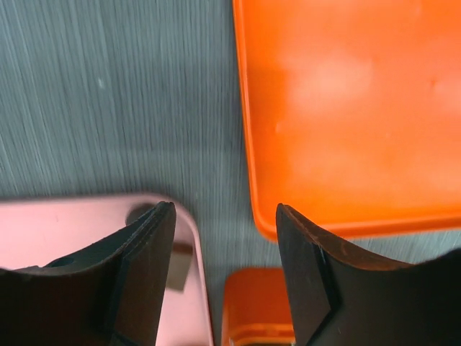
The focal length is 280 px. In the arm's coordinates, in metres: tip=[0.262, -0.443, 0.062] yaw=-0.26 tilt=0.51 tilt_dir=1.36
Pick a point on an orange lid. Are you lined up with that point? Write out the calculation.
Orange lid: pixel (351, 82)
Spot straight below the gripper: (227, 180)
Gap right in the image ≈ 0.072 m
Gap up in the image ≈ 0.061 m
Image right, in the arm's axes = (cos(yaw), sin(yaw)) = (cos(-0.26), sin(-0.26)) = (0.966, -0.257)
Image up, in the arm's axes = (-sin(yaw), cos(yaw)) = (0.257, 0.966)
Move = gap right × image right + gap up × image up = 0.072 × (0.966, -0.257) + 0.061 × (0.257, 0.966) = (0.085, 0.040) m
New position = tip + move = (0.262, -0.443) + (0.085, 0.040) = (0.347, -0.403) m
Distance to move = √(0.085² + 0.040²) = 0.094 m
Lined up (within 0.02 m)? 0.094 ≥ 0.02, so no
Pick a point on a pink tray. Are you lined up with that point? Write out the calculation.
Pink tray: pixel (42, 231)
Spot straight below the gripper: (227, 180)
Gap right in the image ≈ -0.134 m
Gap up in the image ≈ -0.041 m
Image right, in the arm's axes = (cos(yaw), sin(yaw)) = (cos(-0.26), sin(-0.26)) = (0.966, -0.257)
Image up, in the arm's axes = (-sin(yaw), cos(yaw)) = (0.257, 0.966)
Move = gap right × image right + gap up × image up = -0.134 × (0.966, -0.257) + (-0.041) × (0.257, 0.966) = (-0.140, -0.005) m
New position = tip + move = (0.262, -0.443) + (-0.140, -0.005) = (0.122, -0.448) m
Distance to move = √((-0.140)² + (-0.005)²) = 0.140 m
Lined up (within 0.02 m)? 0.140 ≥ 0.02, so no
